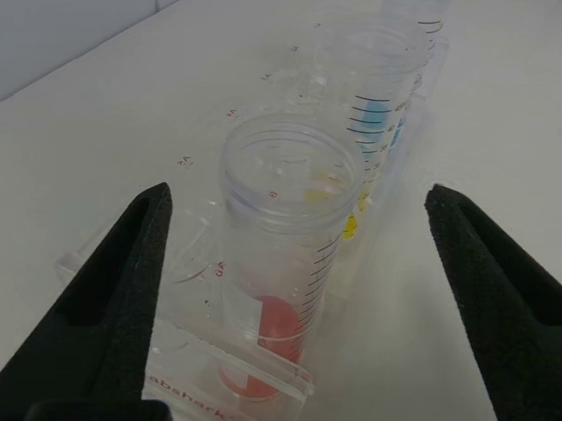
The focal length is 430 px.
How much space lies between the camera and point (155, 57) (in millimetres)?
356

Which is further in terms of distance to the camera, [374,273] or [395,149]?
[395,149]

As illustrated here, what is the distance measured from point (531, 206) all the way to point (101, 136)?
290mm

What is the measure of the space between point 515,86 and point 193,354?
0.378 meters

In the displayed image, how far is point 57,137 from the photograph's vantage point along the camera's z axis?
0.275 m

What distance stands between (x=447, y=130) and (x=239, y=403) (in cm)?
26.2

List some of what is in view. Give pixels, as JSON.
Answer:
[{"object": "red tube", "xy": [276, 318]}, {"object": "blue tube", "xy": [374, 114]}]

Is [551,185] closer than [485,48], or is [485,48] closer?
[551,185]

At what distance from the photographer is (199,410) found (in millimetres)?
167

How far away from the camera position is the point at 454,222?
111mm

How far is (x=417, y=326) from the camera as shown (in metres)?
0.216

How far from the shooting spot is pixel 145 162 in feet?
0.887

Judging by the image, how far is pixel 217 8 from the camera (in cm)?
43.4

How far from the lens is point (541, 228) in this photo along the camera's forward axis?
10.80 inches

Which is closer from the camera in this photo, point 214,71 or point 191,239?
point 191,239

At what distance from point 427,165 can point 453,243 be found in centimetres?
20.5

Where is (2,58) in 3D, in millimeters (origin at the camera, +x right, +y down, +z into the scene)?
(-190, -104, 282)

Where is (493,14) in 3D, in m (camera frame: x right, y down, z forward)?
(0.251, -0.231, 0.511)
